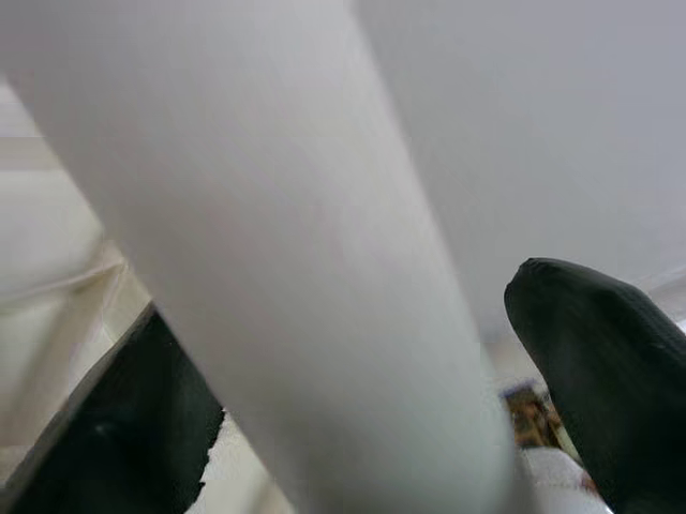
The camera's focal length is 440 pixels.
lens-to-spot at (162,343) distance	7 cm.
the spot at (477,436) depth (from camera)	7 cm.
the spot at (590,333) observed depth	7 cm.
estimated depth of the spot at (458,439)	6 cm.
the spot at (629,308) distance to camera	7 cm.
